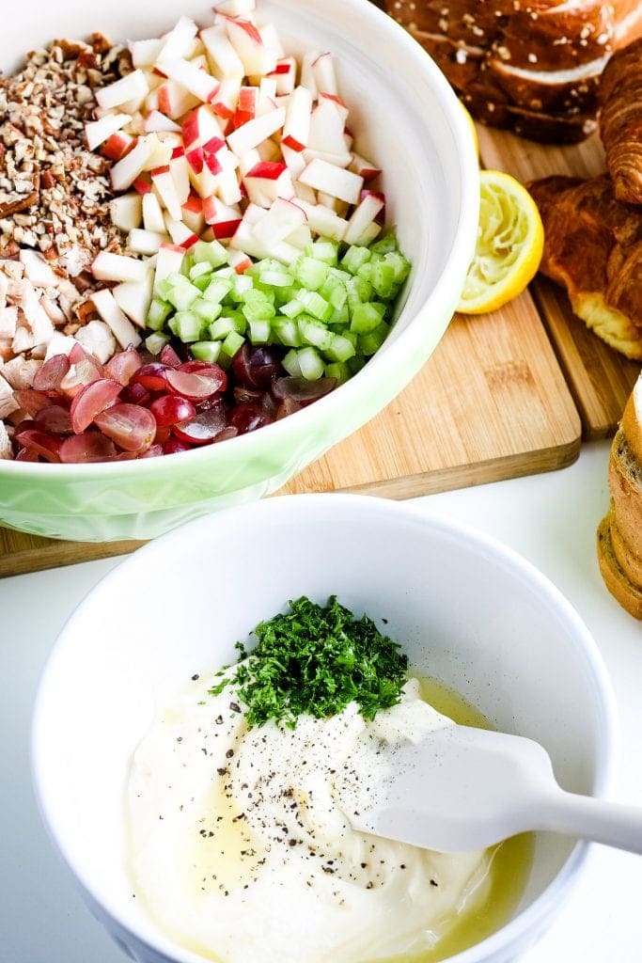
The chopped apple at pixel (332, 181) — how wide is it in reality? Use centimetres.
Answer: about 1 centimetre
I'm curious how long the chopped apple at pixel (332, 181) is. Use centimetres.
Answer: about 2 centimetres
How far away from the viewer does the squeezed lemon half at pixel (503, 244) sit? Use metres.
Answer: about 0.67 metres
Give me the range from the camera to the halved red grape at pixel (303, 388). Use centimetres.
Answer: about 60 centimetres
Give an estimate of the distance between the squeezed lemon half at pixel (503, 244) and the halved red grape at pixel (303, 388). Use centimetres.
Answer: about 13 centimetres
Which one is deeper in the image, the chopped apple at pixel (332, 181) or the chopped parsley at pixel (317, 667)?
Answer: the chopped apple
